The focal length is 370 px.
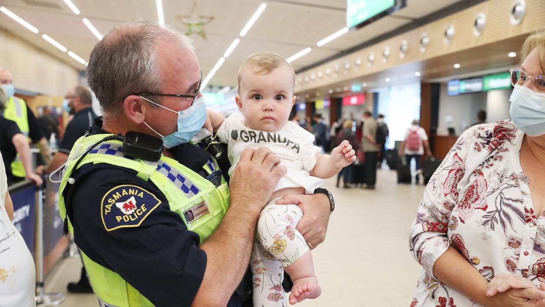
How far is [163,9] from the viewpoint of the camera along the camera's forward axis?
27.6ft

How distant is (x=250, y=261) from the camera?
1.36m

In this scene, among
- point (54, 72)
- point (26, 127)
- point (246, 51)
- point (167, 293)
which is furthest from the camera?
point (54, 72)

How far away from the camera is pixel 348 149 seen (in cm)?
147

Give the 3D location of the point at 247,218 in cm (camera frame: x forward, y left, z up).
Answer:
(114, 8, -20)

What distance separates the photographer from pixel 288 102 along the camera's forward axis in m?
1.55

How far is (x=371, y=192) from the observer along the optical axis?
819 centimetres

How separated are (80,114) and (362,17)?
4.50m

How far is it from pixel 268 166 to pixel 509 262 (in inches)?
34.8

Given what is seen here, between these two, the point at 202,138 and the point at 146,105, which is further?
the point at 202,138

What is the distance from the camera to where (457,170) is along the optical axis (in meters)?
1.45

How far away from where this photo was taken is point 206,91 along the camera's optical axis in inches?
1039

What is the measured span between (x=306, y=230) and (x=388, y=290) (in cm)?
248

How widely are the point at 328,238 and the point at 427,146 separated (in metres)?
6.22

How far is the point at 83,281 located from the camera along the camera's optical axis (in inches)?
136

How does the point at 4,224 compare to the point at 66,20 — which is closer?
the point at 4,224

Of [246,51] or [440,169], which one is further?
[246,51]

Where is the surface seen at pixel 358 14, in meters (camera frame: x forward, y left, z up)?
(6.03, -1.42, 2.28)

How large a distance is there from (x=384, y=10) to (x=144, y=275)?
5.37 m

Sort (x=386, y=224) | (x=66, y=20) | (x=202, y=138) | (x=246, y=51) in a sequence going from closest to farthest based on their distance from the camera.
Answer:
(x=202, y=138) < (x=386, y=224) < (x=66, y=20) < (x=246, y=51)

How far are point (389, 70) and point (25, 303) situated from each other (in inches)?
422

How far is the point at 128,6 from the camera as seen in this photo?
27.5 feet

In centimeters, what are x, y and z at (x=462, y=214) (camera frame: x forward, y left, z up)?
(136, -71, -23)
